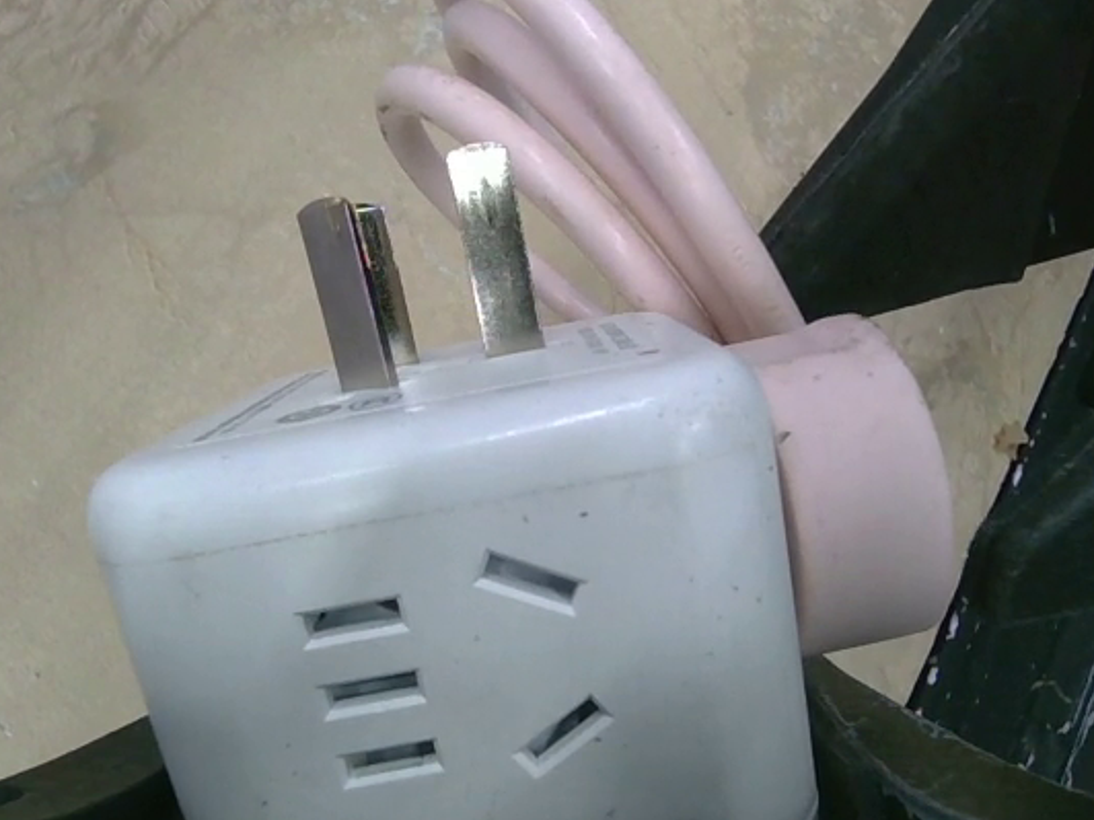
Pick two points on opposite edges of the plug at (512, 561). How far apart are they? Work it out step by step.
Physical span ≈ 5.3 cm
Opposite edges: (115, 604), (786, 532)
Apparent span = sqrt((786 - 115)^2 + (604 - 532)^2) = 675 px
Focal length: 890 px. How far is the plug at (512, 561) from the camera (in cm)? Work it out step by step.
Distance = focal length * physical span / apparent span = 890 * 5.3 / 675 = 7.0 cm
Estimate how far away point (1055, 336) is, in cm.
37.3
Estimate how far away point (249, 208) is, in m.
0.313
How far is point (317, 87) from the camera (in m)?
0.328
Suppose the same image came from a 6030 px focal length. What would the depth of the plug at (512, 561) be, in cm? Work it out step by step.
Distance = focal length * physical span / apparent span = 6030 * 5.3 / 675 = 47.3 cm
